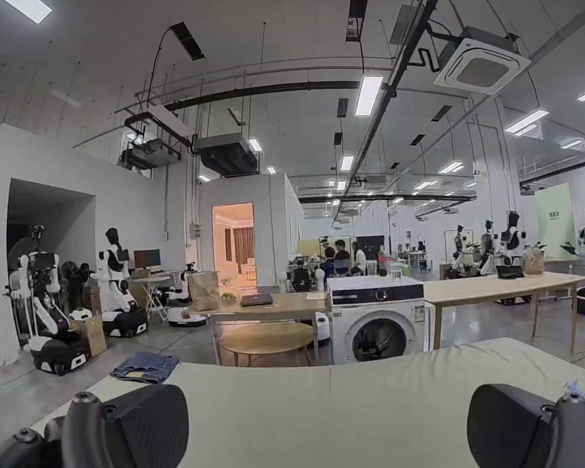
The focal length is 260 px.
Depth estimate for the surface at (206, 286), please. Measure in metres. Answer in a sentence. It's about 1.62m away.
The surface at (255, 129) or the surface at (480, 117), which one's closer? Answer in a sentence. The surface at (480, 117) is the nearer one.
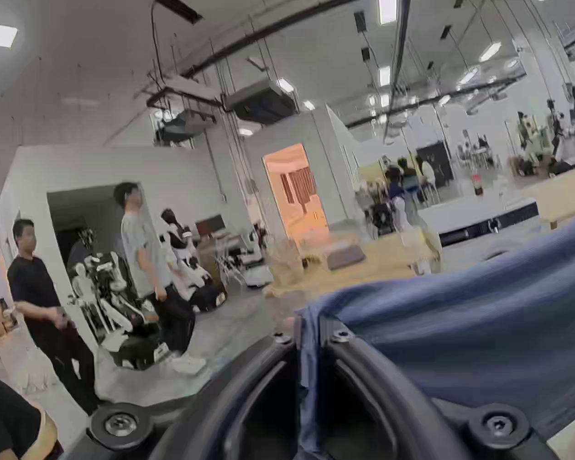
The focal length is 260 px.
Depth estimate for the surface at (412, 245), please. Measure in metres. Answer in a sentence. It's about 1.36m away.
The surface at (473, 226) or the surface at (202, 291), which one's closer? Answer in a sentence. The surface at (473, 226) is the nearer one.
